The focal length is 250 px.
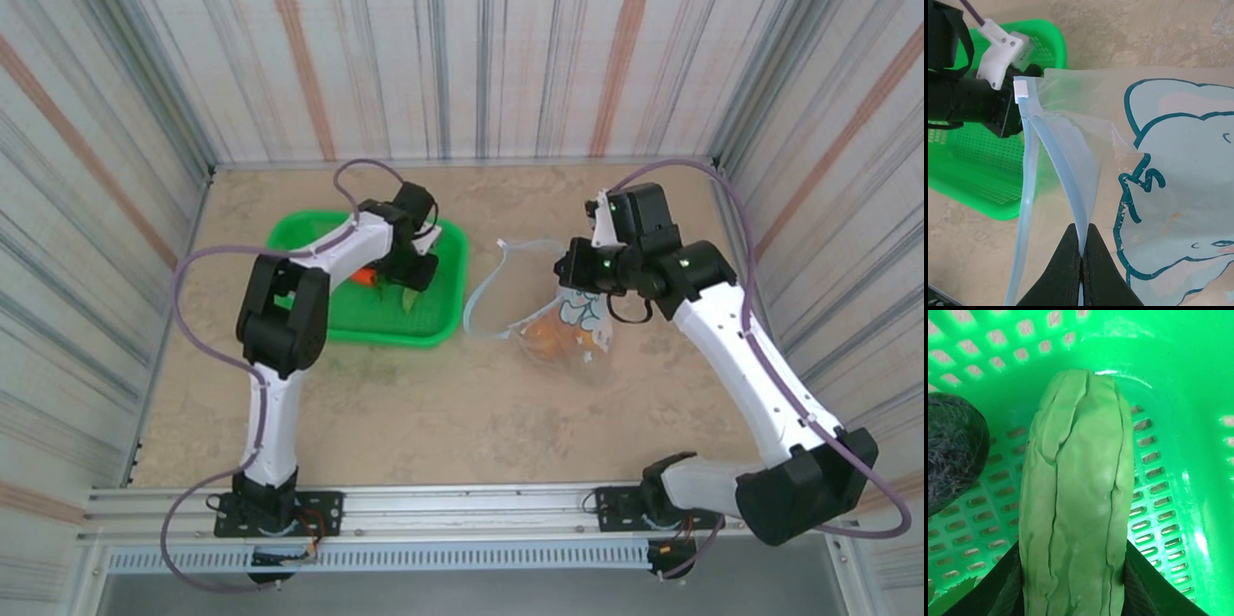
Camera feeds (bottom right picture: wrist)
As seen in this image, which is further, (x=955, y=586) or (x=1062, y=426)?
(x=955, y=586)

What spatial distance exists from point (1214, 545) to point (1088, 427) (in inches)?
3.30

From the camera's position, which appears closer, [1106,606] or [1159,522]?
[1106,606]

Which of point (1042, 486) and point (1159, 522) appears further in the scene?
point (1159, 522)

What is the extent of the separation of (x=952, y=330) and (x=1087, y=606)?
0.080m

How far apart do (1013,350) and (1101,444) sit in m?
0.035

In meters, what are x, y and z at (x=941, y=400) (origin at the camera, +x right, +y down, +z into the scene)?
(-0.037, -0.017, 0.063)

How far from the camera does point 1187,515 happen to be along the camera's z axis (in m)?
0.106

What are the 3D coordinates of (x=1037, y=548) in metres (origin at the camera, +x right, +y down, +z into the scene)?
(-0.013, 0.024, 0.071)

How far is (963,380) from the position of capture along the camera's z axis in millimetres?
70

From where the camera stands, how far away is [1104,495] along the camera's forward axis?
67mm

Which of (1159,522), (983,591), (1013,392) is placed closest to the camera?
(983,591)

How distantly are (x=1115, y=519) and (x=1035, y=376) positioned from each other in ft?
0.170

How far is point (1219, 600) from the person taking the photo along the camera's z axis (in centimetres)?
11.6

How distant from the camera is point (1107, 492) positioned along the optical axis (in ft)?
0.220

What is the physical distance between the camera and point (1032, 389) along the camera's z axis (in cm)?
8.4

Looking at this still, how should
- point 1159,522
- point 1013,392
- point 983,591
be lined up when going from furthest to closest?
1. point 1159,522
2. point 1013,392
3. point 983,591

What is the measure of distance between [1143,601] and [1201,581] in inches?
2.60

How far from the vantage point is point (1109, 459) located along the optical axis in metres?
0.065

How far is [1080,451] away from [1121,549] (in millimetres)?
33

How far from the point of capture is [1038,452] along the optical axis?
67 millimetres

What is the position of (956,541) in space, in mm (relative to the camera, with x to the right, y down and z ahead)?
(-51, 32, 99)

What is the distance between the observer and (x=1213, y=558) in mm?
111
